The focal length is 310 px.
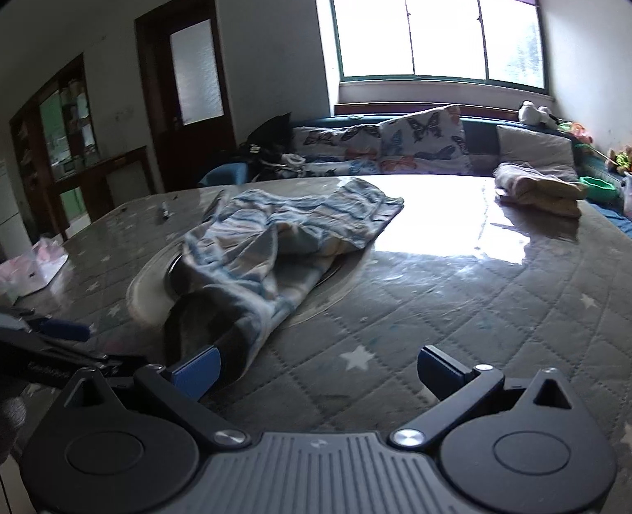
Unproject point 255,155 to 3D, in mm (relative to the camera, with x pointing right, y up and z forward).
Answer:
(-348, 583, 1670)

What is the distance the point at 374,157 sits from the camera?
181.8cm

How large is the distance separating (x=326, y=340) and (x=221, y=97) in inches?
94.13

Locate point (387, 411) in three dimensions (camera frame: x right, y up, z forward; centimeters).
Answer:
(4.4, -9.4, 16.7)

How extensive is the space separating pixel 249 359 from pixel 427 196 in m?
0.426

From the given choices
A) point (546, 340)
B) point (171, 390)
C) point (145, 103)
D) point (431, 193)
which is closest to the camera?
point (171, 390)

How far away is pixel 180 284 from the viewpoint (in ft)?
1.116

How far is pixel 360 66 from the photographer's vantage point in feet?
7.854

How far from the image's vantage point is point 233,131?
86.56 inches

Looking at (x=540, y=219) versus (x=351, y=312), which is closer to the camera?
(x=351, y=312)

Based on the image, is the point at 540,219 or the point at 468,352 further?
the point at 540,219

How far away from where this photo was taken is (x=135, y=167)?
2.475 metres

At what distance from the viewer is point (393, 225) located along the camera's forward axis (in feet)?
1.301

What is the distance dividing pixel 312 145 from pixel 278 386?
1890 mm

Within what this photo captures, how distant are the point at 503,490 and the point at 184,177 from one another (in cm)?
304.0

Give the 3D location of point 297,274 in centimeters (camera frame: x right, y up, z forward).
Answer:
(-1.8, -1.7, 29.7)

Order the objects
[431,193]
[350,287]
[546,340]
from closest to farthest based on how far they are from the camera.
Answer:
[546,340] < [350,287] < [431,193]

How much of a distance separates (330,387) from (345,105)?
2359mm

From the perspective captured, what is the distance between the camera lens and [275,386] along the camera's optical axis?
0.642 ft

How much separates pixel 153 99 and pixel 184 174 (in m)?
0.809

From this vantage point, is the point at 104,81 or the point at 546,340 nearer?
the point at 546,340

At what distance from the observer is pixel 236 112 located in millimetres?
2119

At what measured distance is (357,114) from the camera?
6.448 feet
